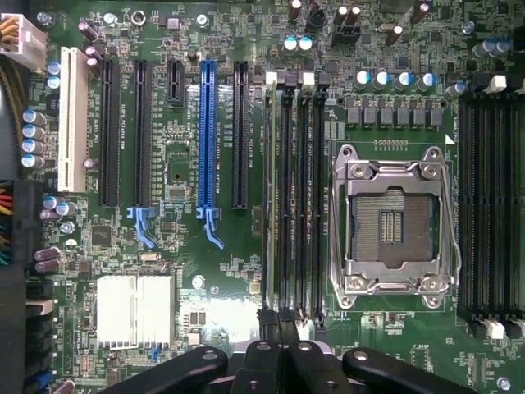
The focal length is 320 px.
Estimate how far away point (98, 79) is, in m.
0.206
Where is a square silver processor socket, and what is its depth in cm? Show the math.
Pixel: (393, 222)
Edges: (394, 161), (395, 294)
Apparent size = √((395 − 394)² + (294 − 161)²) = 133 px
True size ≈ 8.4 cm
Depth = focal length × true size ÷ apparent size = 320 × 8.4 ÷ 133 = 20.2 cm
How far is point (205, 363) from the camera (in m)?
0.096
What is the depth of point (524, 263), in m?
0.207
